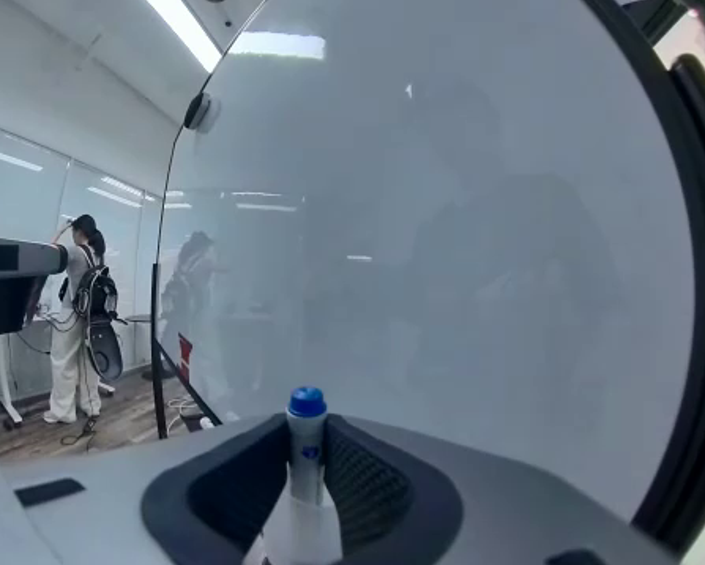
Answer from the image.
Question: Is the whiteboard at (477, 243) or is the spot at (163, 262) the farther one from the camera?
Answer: The spot at (163, 262) is the more distant one.

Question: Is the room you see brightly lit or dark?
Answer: Brightly lit

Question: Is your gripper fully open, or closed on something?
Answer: Closed on something

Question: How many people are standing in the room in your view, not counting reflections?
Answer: One

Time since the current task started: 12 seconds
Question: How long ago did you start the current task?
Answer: The current task started 12 seconds ago.

